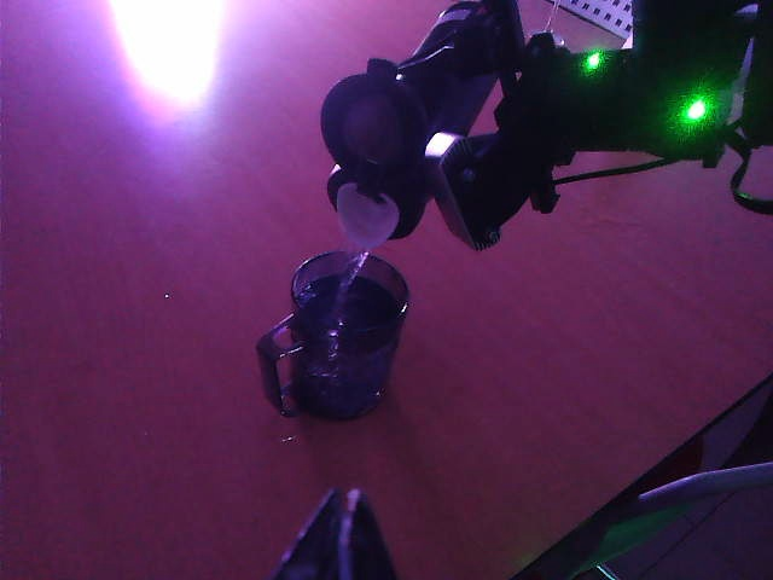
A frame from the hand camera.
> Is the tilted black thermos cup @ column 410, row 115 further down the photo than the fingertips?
No.
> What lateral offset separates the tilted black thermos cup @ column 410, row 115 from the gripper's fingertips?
Right by 0.6 in.
